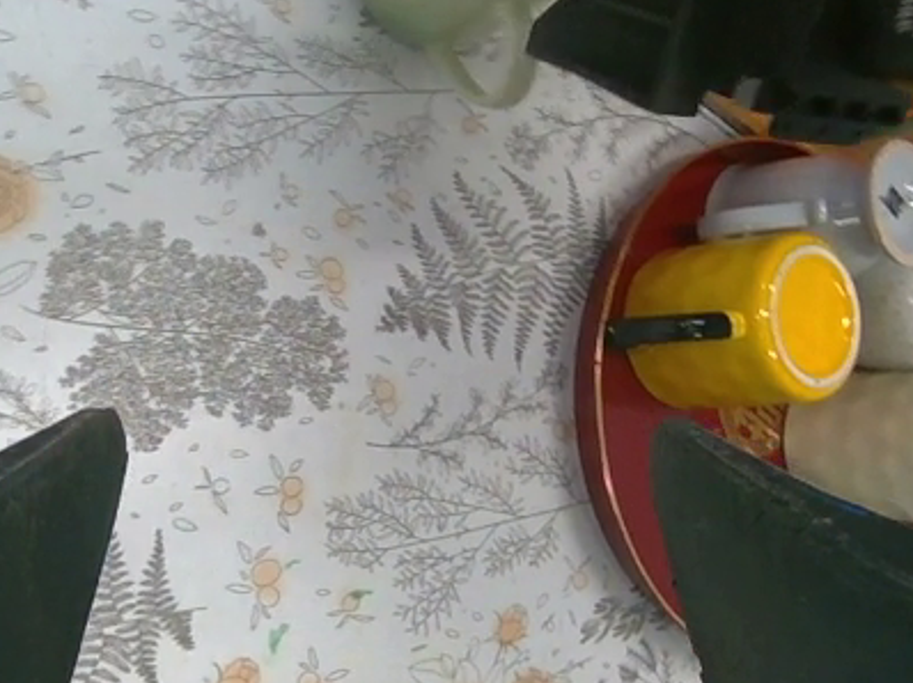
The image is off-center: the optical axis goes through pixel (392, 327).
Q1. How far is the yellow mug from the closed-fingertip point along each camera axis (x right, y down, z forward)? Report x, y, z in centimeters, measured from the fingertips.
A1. (16.0, -2.1, 26.7)

